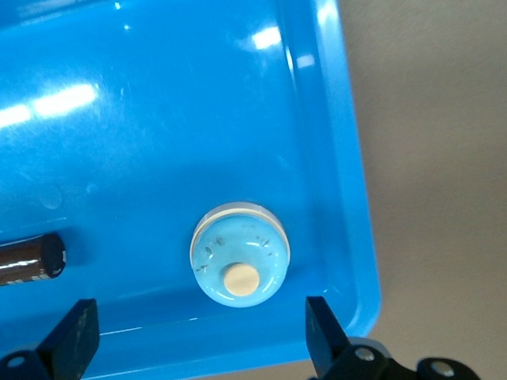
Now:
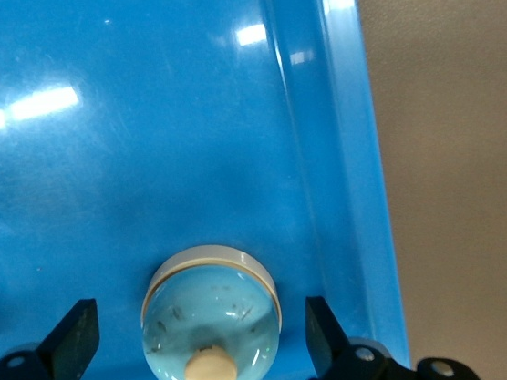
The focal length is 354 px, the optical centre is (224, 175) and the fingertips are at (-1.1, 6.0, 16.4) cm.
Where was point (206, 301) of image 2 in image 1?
[238, 234]
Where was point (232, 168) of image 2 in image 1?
[256, 147]
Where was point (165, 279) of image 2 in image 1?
[208, 223]
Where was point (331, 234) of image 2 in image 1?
[326, 206]
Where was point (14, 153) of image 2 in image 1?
[104, 133]
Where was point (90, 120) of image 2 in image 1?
[155, 109]
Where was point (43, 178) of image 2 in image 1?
[123, 151]
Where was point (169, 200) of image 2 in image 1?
[210, 169]
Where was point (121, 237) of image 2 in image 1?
[176, 195]
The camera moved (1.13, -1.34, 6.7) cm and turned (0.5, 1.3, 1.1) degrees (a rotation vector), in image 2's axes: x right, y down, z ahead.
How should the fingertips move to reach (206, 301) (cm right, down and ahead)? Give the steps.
Same point in image 1: (238, 234)
Lens distortion: small
Without the rotation = (238, 234) rotated by (-0.5, -1.3, -1.1) degrees = (231, 237)
Shift in y = 237 - 301 = -64 px
Pixels from centre = 237 - 175 = 62 px
Depth = (focal length * move down - pixels from centre * move ahead) / shift = (354 * (-1.34) - 62 * 6.7) / (-64) = (-474.36 - 415.4) / (-64) = -889.76 / (-64) = 13.9 cm
Right of the camera = (x - centre x) * depth / focal length = (206 - 224) * 13.9 / 354 = -0.7 cm
Down from the camera = (y - centre y) * depth / focal length = (301 - 175) * 13.9 / 354 = 4.9 cm
Offset = (right, down, depth) - fingertips = (-0.7, 4.9, 13.9) - (-1.1, 6.0, 16.4) = (0.4, -1.1, -2.5) cm
Would the fingertips close on that exact spot? maybe
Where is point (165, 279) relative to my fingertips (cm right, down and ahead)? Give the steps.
Same point in image 1: (208, 223)
Lens distortion: small
Without the rotation = (208, 223) rotated by (-0.5, -1.3, -1.1) degrees = (201, 227)
Shift in y = 227 - 279 = -52 px
Pixels from centre = 227 - 175 = 52 px
Depth = (focal length * move down - pixels from centre * move ahead) / shift = (354 * (-1.34) - 52 * 6.7) / (-52) = (-474.36 - 348.4) / (-52) = -822.76 / (-52) = 15.8 cm
Right of the camera = (x - centre x) * depth / focal length = (165 - 224) * 15.8 / 354 = -2.6 cm
Down from the camera = (y - centre y) * depth / focal length = (279 - 175) * 15.8 / 354 = 4.6 cm
Offset = (right, down, depth) - fingertips = (-2.6, 4.6, 15.8) - (-1.1, 6.0, 16.4) = (-1.5, -1.4, -0.6) cm
Would the fingertips close on that exact spot? maybe
